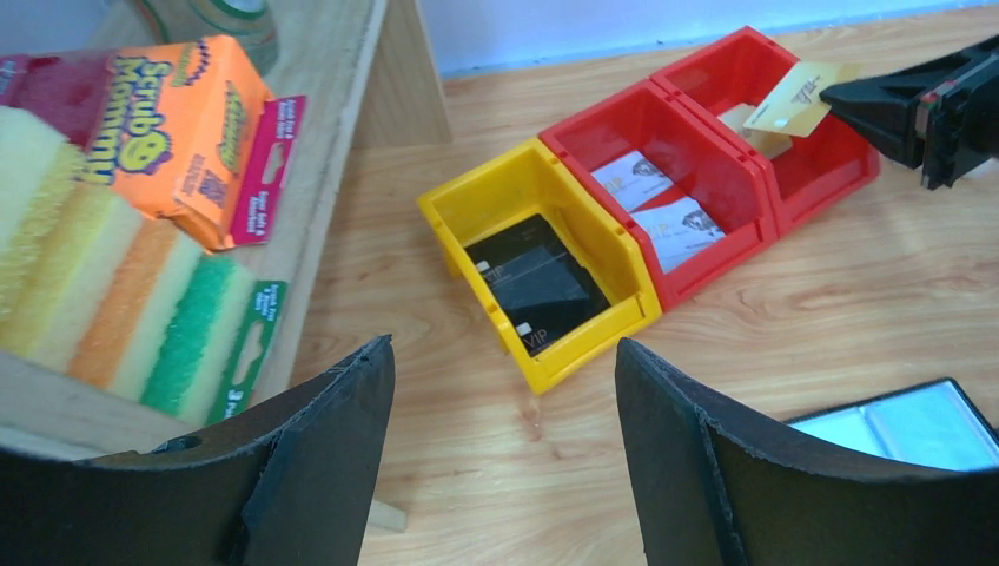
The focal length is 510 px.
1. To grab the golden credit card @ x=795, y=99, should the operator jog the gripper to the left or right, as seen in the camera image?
right
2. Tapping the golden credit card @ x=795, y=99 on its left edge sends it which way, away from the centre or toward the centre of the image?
away from the centre
